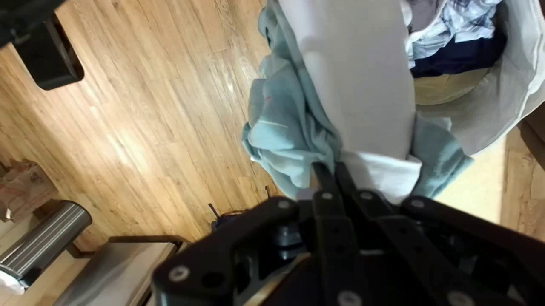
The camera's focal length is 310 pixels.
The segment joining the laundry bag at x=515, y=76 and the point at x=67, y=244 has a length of 290.0 cm.
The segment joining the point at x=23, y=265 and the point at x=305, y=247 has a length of 272.3 cm.
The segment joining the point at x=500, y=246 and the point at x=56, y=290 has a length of 338.6 cm.
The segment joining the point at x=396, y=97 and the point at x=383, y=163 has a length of 3.9 cm.
